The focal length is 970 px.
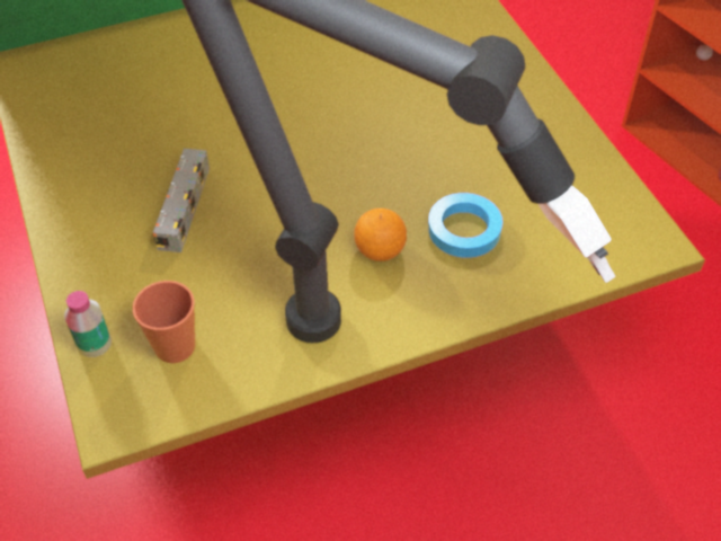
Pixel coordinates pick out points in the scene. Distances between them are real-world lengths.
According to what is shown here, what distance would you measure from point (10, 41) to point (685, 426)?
157.3 cm

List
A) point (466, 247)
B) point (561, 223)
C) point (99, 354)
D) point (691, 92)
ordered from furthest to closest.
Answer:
point (691, 92) > point (466, 247) > point (99, 354) > point (561, 223)

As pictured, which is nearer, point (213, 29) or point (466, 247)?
point (213, 29)

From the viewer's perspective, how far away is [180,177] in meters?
1.570

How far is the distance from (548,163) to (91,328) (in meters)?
0.693

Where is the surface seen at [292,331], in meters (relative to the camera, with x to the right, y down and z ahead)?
(-0.099, 0.089, 1.413)

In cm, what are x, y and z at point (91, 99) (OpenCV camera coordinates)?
(-48.5, -30.8, 175.4)

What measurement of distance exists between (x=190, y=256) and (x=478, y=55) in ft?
2.288

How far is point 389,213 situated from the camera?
1.478 meters

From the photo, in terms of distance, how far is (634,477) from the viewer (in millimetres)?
2000

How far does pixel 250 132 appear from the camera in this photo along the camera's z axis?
1.140 metres

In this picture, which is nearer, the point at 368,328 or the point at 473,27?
the point at 368,328

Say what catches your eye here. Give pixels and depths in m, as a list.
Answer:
- cup (165, 312): 1.402 m
- bottle (87, 325): 1.349 m
- box (181, 201): 1.538 m

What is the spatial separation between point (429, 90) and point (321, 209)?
1.868 feet

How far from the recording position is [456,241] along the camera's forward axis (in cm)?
150.5

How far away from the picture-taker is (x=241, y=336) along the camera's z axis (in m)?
1.427

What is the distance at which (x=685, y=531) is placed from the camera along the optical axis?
192.6 centimetres

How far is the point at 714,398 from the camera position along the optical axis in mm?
2116
